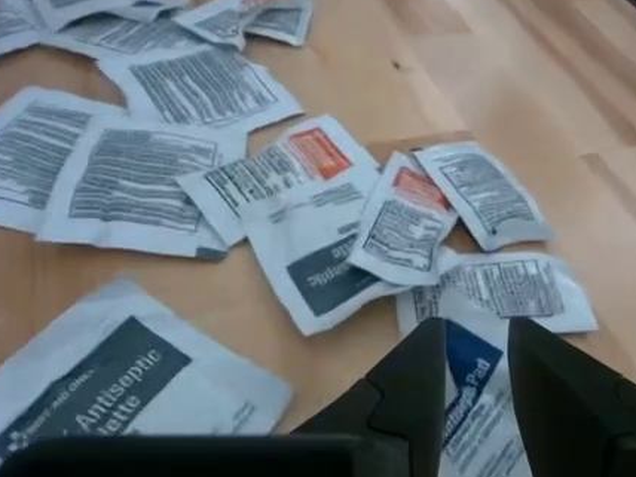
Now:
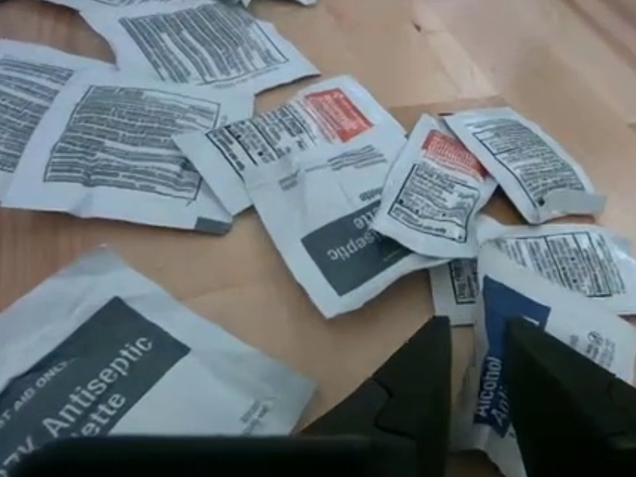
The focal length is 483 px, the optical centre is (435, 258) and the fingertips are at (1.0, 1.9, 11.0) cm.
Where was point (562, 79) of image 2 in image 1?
[525, 112]
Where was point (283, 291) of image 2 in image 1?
[270, 311]
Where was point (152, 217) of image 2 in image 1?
[159, 247]
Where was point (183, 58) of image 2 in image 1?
[185, 101]
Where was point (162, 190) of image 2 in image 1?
[168, 224]
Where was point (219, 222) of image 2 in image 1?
[216, 250]
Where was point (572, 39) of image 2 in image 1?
[537, 72]
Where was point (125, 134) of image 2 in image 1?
[136, 174]
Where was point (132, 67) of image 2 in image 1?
[141, 111]
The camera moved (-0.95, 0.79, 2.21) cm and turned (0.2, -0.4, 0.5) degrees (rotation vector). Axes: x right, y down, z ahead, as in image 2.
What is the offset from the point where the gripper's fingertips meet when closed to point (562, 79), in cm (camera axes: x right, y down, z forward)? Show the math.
Same point in image 1: (525, 112)
Lens distortion: small
Without the rotation = (525, 112) rotated by (-0.2, 0.4, -0.5) degrees = (527, 113)
Parallax in x = 527 - 562 = -35 px
Pixels from centre = 527 - 435 = 92 px
Depth = (focal length · move right - pixels from centre · move ahead) / parallax = (483 · (-0.95) - 92 · 2.21) / (-35) = (-458.85 - 203.32) / (-35) = -662.17 / (-35) = 18.9 cm
Right of the camera = (x - centre x) · depth / focal length = (562 - 435) · 18.9 / 483 = 5.0 cm
Down from the camera = (y - centre y) · depth / focal length = (79 - 258) · 18.9 / 483 = -7.0 cm
From the fingertips = (right, down, depth) - fingertips = (5.0, -7.0, 18.9) - (1.0, 1.9, 11.0) = (4.0, -8.9, 7.9) cm
Would closing now pinch that exact spot? no
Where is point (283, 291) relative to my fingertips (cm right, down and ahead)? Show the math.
Same point in image 1: (270, 311)
Lens distortion: small
Without the rotation = (270, 311) rotated by (-0.2, 0.4, -0.5) degrees = (274, 314)
Parallax in y = 314 - 291 = 23 px
Pixels from centre = 314 - 258 = 56 px
Depth = (focal length · move down - pixels from centre · move ahead) / parallax = (483 · 0.79 - 56 · 2.21) / 23 = (381.57 - 123.76) / 23 = 257.81 / 23 = 11.2 cm
Right of the camera = (x - centre x) · depth / focal length = (283 - 435) · 11.2 / 483 = -3.5 cm
Down from the camera = (y - centre y) · depth / focal length = (291 - 258) · 11.2 / 483 = 0.8 cm
From the fingertips = (right, down, depth) - fingertips = (-3.5, 0.8, 11.2) - (1.0, 1.9, 11.0) = (-4.5, -1.1, 0.2) cm
Would closing now pinch that exact spot? maybe
